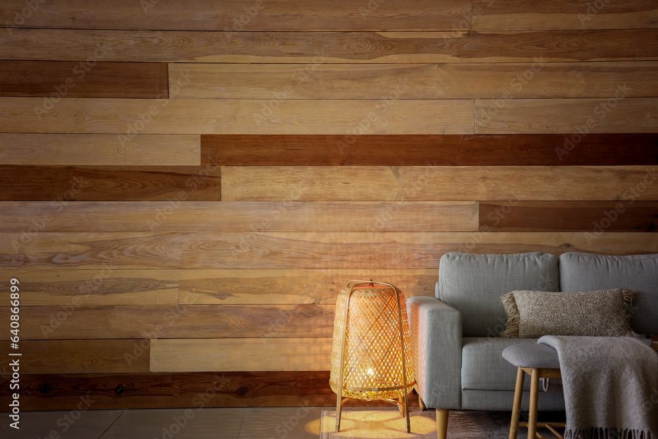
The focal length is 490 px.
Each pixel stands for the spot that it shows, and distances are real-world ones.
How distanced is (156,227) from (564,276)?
7.40ft

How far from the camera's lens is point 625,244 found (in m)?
2.85

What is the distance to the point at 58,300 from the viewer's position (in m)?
2.75

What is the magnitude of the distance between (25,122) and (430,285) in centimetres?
248

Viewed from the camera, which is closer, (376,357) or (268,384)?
(376,357)

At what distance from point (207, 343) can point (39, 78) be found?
5.81 feet

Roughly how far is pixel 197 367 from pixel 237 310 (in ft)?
1.27

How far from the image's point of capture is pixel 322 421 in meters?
2.53

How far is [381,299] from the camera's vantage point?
7.85 ft

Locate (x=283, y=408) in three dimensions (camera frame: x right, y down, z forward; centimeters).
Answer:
(-26, 106, 276)

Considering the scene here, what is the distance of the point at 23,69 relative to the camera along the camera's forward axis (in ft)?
9.05

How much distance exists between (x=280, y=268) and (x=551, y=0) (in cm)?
219

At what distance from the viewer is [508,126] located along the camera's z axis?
9.29 ft

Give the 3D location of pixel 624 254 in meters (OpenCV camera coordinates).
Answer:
(1.71, 0.20, 2.84)

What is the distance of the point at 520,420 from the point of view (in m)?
2.46

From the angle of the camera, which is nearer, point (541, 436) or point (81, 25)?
point (541, 436)

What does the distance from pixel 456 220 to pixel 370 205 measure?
1.66 feet

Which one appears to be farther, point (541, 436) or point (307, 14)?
point (307, 14)

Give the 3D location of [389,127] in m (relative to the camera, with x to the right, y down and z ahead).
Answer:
(0.35, -0.53, 2.82)

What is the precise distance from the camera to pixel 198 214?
279cm

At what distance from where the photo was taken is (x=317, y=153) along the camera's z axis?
2.82 metres
